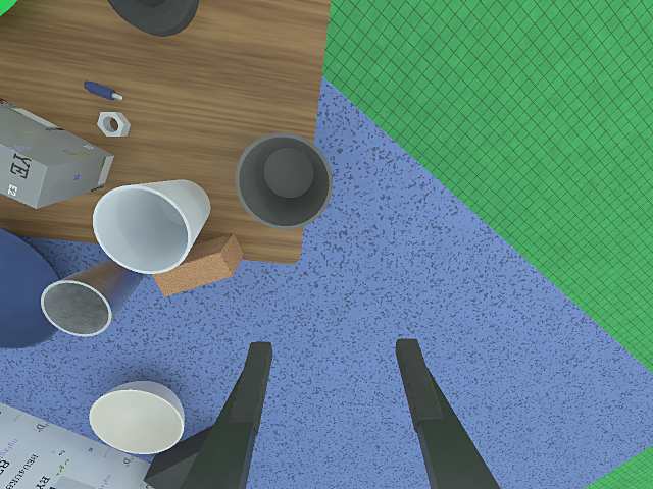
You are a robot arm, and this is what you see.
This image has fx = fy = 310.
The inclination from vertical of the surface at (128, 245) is 7°.
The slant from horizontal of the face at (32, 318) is 32°.
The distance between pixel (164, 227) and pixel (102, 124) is 13 centimeters.
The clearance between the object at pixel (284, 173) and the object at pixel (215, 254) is 6 centimeters.
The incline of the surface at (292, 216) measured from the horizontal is 79°.
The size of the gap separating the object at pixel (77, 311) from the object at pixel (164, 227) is 6 centimeters.
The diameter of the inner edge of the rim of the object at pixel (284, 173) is 9 centimeters.
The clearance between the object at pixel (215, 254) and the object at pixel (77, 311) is 4 centimeters.
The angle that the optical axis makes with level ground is 68°.
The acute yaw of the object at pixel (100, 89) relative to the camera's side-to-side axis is 21°.
